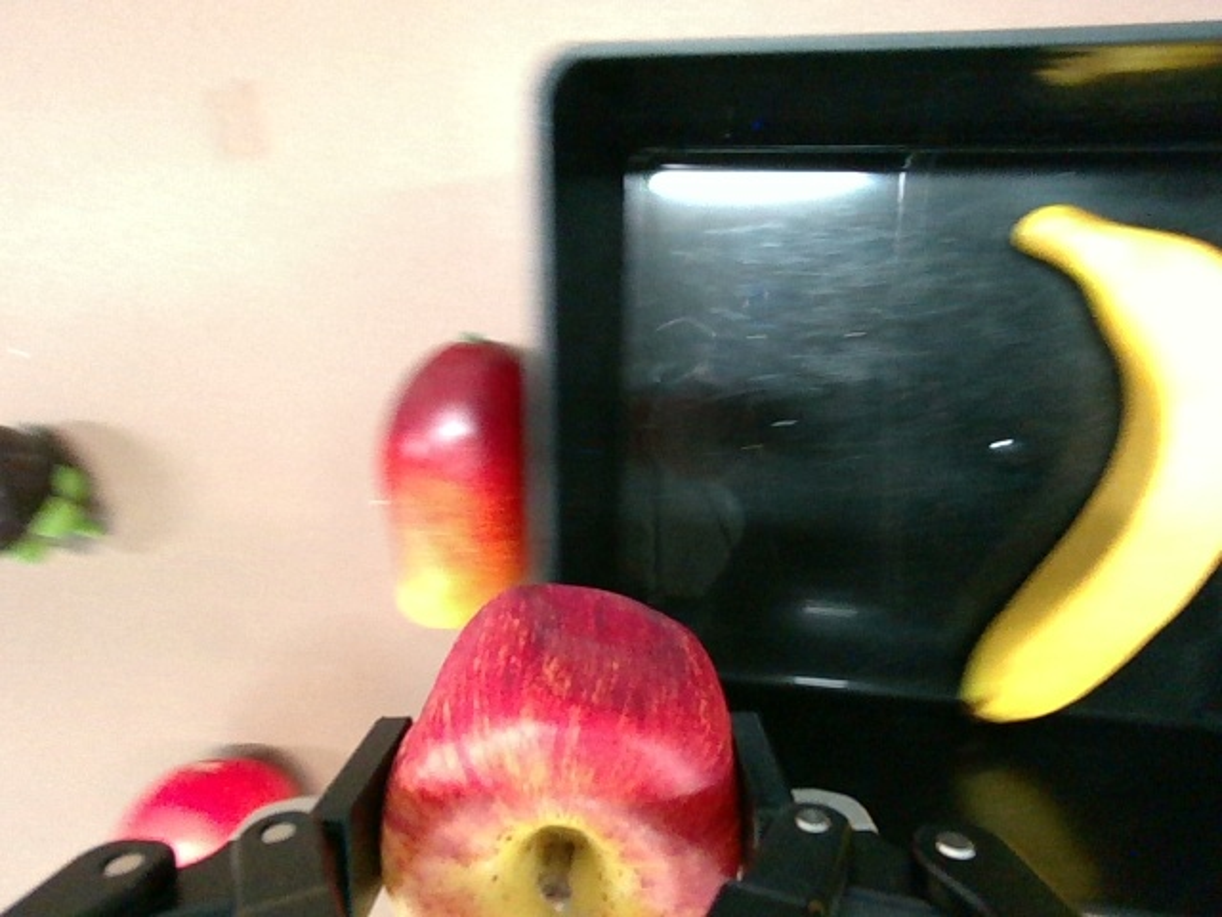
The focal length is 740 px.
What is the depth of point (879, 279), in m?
0.28
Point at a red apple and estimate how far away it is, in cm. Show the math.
Pixel: (558, 709)
Edges: (400, 750), (734, 750)
Size in pixels = 734 - 400 = 334 px
Real size ≈ 6.0 cm
Depth = focal length · real size / size in pixels = 740 · 6.0 / 334 = 13.3 cm
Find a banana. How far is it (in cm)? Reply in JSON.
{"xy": [1127, 554], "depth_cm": 25.1}
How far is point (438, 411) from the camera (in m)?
0.27
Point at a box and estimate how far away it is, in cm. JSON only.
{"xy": [802, 383], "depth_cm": 29.2}
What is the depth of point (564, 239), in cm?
21.8
